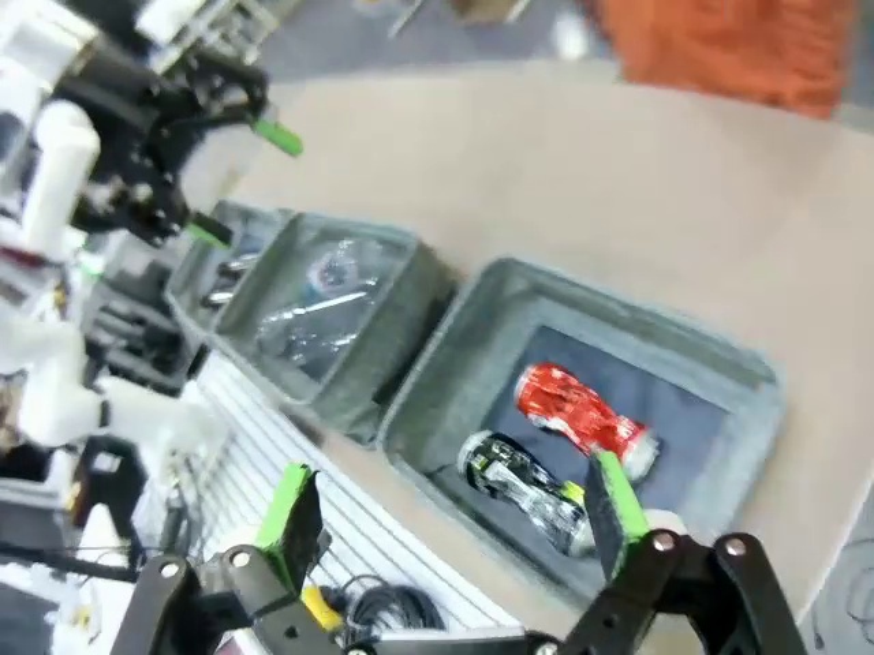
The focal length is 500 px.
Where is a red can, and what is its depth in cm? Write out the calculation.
Position in the image: (553, 399)
Opposite edges: (572, 440), (601, 399)
Apparent size = sqrt((601 - 572)^2 + (440 - 399)^2) = 50 px
True size ≈ 4.2 cm
Depth = focal length * true size / apparent size = 500 * 4.2 / 50 = 42.0 cm
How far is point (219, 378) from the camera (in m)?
1.01
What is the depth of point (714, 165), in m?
0.45
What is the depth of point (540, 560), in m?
0.39
